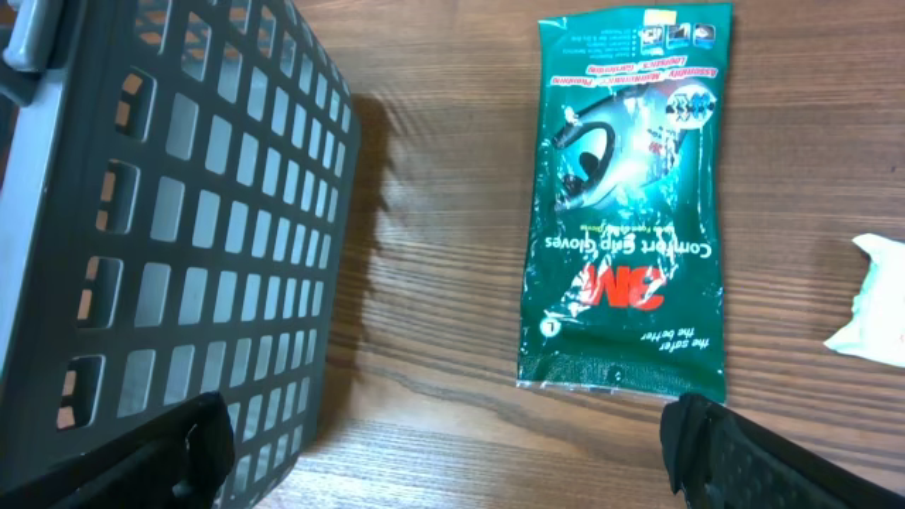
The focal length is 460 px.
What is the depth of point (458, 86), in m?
0.40
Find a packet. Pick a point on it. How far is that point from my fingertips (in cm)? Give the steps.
Where the fingertips would meet: pixel (448, 418), depth ~ 9.5 cm
Packet: pixel (624, 277), depth ~ 33.2 cm
Forward = object depth - fingertip depth = 33.2 - 9.5 = 23.7 cm
Right of the fingertips ~ 12.5 cm
Down from the fingertips ~ -1.8 cm
Straight-line distance = sqrt(forward**2 + right**2 + down**2) = sqrt(23.7**2 + 12.5**2 + (-1.8)**2) = 26.9 cm
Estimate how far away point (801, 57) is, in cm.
33.4
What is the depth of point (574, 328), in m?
0.34
